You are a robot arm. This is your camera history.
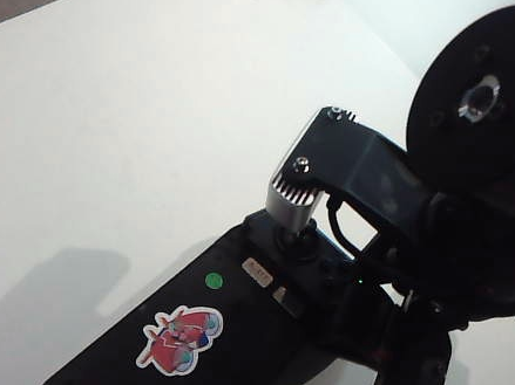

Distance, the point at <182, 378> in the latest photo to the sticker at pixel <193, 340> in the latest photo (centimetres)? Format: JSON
{"answer_cm": 2.1}
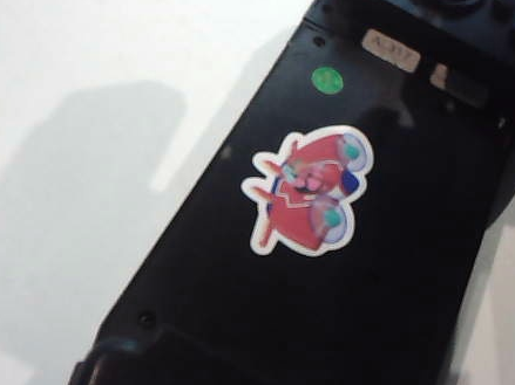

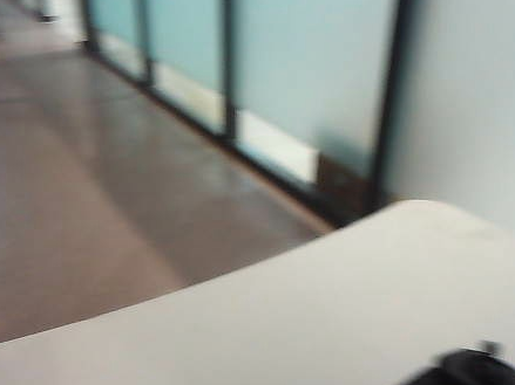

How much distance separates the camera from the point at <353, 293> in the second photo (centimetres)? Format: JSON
{"answer_cm": 13.9}
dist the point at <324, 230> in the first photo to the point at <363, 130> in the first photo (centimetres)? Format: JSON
{"answer_cm": 15.3}
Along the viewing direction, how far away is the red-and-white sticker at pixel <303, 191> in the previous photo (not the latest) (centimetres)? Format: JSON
{"answer_cm": 15.0}
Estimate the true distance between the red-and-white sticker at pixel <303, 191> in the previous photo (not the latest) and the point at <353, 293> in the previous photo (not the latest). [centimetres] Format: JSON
{"answer_cm": 3.2}
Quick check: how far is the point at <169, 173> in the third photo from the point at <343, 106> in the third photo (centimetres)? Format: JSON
{"answer_cm": 100.6}
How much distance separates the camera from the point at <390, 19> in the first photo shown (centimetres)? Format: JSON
{"answer_cm": 134.5}
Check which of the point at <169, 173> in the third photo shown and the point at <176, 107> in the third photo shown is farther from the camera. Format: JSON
{"answer": "point at <176, 107> in the third photo shown"}
